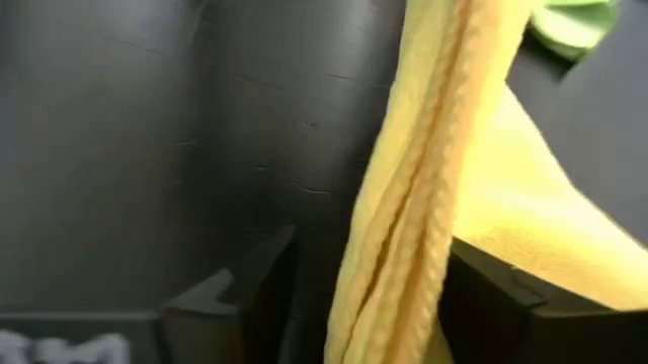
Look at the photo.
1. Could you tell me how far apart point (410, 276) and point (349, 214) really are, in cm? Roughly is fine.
Looks like 3 centimeters.
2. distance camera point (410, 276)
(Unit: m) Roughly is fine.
Close to 0.08 meters.
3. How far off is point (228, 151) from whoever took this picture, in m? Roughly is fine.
It's 0.11 meters away.
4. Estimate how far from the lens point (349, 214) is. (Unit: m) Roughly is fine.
Looks like 0.11 meters.
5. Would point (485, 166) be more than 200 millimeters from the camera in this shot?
No.
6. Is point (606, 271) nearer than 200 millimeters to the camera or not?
Yes.
